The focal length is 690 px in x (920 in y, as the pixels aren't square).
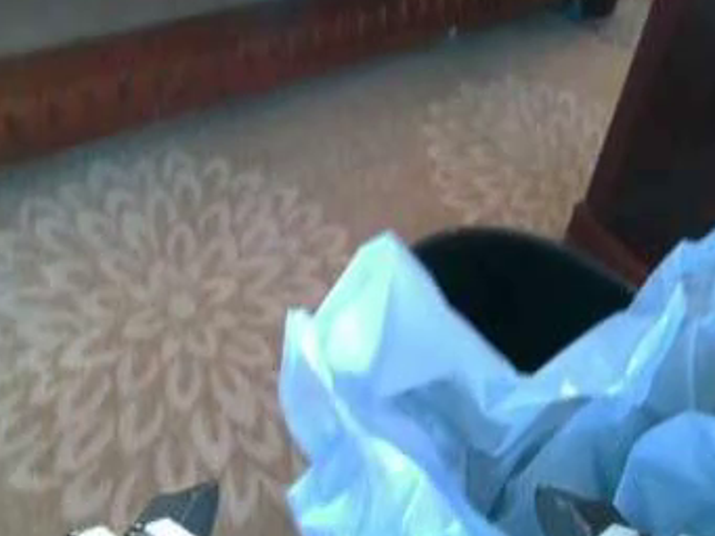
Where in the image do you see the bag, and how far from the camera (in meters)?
(648,419), 0.367 meters

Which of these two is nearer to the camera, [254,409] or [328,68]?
[254,409]

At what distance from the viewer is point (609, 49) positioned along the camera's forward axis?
4.459ft

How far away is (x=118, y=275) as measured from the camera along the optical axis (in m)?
0.750

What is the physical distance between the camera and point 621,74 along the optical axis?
4.272 ft

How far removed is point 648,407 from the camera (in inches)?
14.44

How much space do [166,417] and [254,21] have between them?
0.385m

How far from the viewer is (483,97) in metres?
1.142

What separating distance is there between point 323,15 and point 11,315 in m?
0.470

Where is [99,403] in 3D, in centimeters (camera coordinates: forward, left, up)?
(64.3, 24.4, -9.6)

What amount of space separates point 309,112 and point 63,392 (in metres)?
0.504

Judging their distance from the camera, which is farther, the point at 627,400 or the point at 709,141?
the point at 709,141

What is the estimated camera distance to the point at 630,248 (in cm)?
82.2

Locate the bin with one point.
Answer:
(514, 294)

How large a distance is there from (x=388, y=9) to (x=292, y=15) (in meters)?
0.168

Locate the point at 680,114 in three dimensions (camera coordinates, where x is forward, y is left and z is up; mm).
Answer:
(754, -354, 127)

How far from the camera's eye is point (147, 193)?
2.761ft

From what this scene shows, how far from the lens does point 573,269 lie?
46.8 cm

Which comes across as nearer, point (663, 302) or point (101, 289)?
point (663, 302)
